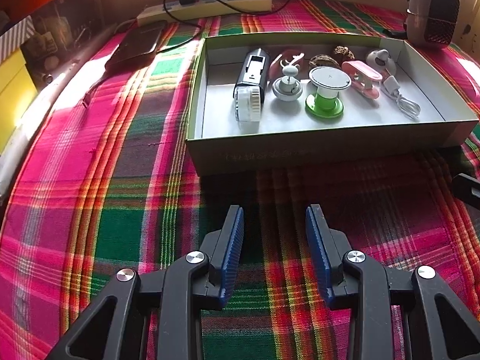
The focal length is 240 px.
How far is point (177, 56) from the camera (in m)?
0.266
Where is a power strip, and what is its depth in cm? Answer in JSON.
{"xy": [249, 2], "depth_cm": 36.3}
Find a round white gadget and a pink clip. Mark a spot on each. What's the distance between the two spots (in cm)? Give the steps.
Round white gadget: pixel (287, 88), depth ≈ 19.2 cm
Pink clip: pixel (364, 76), depth ≈ 20.2 cm
Gap across the image ≈ 7.5 cm
Depth gap = 20.2 − 19.2 = 1.0 cm
Straight-line distance = √(gap across the image² + depth gap²) = √(7.5² + 1.0²) = 7.6 cm
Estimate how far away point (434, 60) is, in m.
0.306
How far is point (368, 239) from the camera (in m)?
0.130
